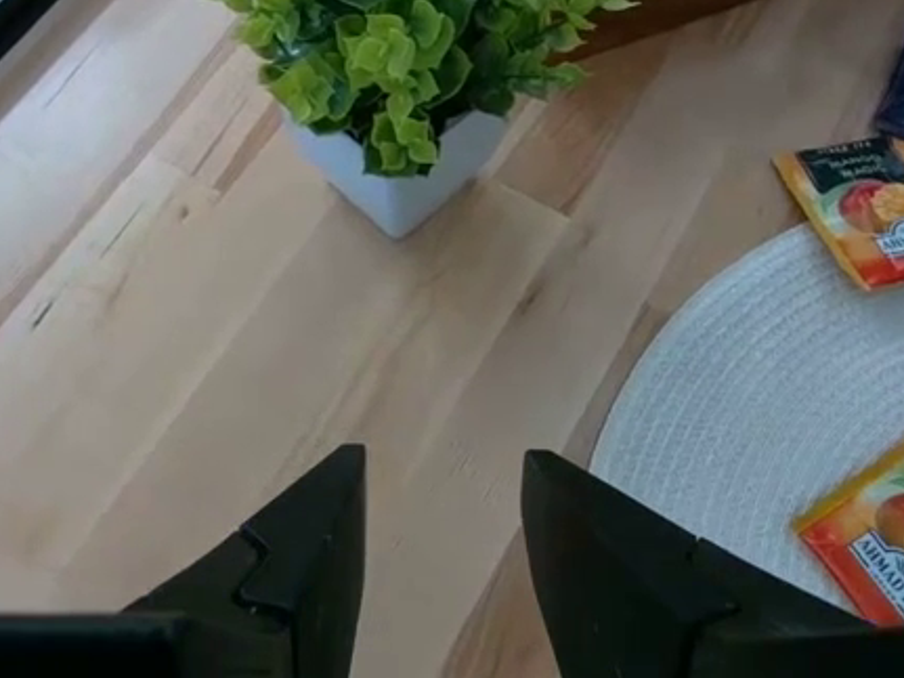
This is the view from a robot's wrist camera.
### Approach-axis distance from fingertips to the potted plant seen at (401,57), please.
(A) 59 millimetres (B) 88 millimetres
B

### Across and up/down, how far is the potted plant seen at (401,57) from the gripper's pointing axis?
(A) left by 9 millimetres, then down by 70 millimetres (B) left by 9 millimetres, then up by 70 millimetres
B

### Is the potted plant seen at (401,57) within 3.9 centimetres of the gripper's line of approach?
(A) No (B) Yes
A

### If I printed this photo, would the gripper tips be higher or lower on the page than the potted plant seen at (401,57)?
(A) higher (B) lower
B

